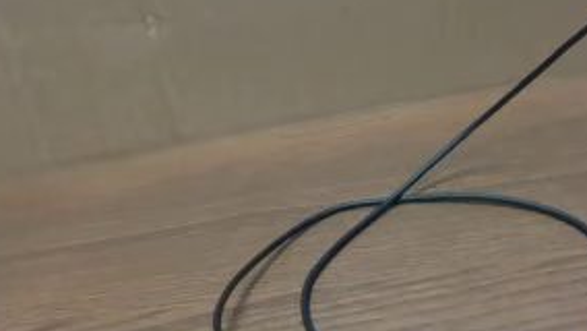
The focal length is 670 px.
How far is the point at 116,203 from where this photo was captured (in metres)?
0.574

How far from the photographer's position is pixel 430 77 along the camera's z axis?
621 mm

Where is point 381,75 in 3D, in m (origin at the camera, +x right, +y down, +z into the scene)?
(0.081, -0.083, 0.622)

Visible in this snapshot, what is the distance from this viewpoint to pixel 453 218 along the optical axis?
0.453 metres

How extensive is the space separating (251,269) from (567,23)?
1.184 ft

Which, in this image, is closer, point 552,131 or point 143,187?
point 552,131

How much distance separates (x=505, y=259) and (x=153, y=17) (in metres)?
0.378

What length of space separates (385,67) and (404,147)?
3.96 inches

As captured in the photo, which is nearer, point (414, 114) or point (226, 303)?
point (226, 303)

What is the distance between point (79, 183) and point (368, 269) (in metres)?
0.325

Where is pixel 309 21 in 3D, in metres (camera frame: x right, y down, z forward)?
(0.014, -0.130, 0.603)

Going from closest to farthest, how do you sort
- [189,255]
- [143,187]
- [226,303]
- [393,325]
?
[393,325]
[226,303]
[189,255]
[143,187]

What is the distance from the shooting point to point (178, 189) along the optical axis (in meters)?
0.573

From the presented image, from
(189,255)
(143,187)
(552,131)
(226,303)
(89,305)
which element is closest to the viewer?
(226,303)

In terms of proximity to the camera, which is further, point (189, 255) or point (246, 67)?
point (246, 67)

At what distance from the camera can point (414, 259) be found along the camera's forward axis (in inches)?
16.56

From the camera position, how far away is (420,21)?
59.9cm

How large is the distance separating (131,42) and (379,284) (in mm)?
348

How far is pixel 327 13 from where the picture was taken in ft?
1.964

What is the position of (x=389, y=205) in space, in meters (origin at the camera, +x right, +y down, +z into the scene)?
(0.067, 0.028, 0.479)

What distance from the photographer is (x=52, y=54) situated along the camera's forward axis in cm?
62.8

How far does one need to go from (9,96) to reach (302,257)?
0.375m

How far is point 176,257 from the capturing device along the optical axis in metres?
0.478
